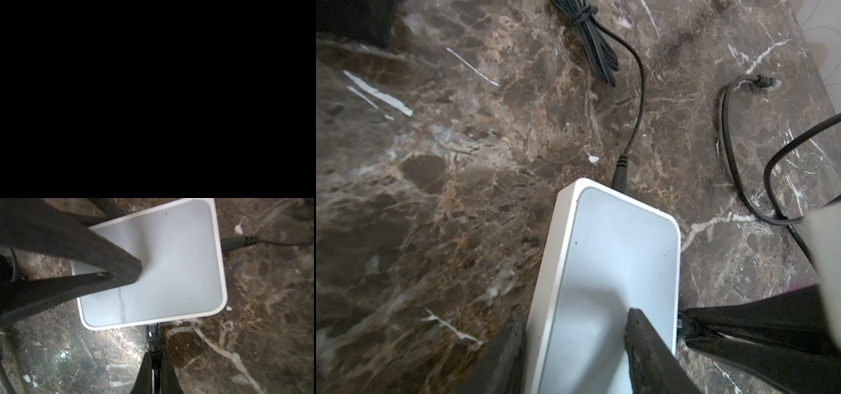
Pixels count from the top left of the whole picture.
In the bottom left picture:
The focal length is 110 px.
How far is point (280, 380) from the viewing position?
8.5 cm

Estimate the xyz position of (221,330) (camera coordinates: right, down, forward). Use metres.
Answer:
(0.052, 0.027, 0.090)

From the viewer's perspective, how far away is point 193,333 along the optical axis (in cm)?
9.3

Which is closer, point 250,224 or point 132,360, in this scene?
point 250,224

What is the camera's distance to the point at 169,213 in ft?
0.240

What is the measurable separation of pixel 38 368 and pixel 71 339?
56mm

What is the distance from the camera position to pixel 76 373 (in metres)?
0.114

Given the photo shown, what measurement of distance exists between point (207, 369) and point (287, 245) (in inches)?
4.22

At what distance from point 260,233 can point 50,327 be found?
0.205 m

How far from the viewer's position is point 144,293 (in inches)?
3.03

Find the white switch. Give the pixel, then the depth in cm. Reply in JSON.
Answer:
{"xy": [170, 269], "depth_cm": 7.5}

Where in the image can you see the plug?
(152, 332)

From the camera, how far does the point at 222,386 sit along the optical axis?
9.2cm

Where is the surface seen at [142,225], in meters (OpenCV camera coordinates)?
(-0.010, -0.045, 0.076)

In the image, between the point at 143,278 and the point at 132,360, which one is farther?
the point at 132,360

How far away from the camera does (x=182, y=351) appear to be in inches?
3.75

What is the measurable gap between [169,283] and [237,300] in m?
0.057

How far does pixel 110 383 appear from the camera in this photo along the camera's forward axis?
108 mm
